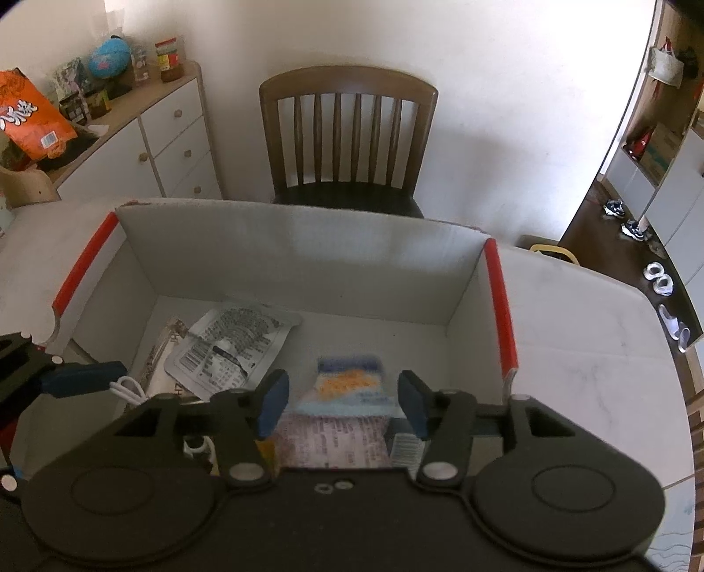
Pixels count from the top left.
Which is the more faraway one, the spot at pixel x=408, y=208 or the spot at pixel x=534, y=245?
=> The spot at pixel x=534, y=245
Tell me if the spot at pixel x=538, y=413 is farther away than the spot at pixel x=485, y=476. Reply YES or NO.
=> YES
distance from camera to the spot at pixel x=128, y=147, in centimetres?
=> 55.7 cm
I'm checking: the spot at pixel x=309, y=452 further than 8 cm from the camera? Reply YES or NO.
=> YES
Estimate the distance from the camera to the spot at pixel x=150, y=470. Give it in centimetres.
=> 5.0 cm
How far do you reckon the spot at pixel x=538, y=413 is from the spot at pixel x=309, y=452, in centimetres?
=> 10.0 cm
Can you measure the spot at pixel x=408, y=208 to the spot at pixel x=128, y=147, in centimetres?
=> 74.7 cm
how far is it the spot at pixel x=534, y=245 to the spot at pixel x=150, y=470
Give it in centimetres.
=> 125.3 cm
